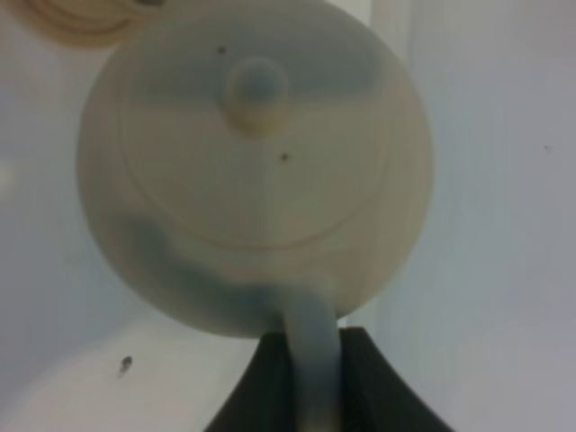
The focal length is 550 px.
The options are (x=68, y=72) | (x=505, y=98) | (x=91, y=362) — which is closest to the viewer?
(x=68, y=72)

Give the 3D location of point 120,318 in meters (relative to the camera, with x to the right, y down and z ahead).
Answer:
(-0.077, 0.046, 0.249)

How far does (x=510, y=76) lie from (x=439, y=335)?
0.171m

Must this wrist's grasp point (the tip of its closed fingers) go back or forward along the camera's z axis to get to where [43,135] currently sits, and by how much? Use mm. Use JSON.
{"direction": "forward", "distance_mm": 75}

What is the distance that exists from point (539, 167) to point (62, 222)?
0.267m

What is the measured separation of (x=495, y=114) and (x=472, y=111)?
13 mm

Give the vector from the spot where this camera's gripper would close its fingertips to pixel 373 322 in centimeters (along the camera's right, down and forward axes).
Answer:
(5.5, 4.3, 25.9)

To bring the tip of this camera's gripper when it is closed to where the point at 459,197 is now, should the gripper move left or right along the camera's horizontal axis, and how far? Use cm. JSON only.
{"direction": "right", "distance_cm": 10.3}

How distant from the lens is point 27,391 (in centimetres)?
22.0

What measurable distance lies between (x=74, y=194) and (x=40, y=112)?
35 millimetres

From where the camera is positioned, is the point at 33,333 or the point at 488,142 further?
the point at 488,142

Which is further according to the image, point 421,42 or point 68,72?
point 421,42

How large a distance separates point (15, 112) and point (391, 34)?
0.205 metres

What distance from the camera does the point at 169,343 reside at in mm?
281

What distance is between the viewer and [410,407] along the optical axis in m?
0.084

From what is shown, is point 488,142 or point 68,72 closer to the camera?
point 68,72

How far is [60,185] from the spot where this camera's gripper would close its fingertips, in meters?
0.131

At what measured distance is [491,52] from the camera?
31.8 cm

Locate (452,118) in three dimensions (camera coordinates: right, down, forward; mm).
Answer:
(98, -60, 332)

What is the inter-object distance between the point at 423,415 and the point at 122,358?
20.4 cm

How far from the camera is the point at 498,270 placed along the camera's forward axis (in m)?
0.349

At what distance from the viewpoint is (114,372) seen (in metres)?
0.256

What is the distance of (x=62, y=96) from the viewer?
7.76 inches

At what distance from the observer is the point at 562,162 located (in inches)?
12.98

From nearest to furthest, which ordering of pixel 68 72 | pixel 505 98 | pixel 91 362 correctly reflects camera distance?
pixel 68 72 → pixel 91 362 → pixel 505 98

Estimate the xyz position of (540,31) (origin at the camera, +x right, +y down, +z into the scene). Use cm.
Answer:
(14.1, -10.5, 31.3)

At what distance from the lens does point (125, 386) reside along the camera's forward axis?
0.263 metres
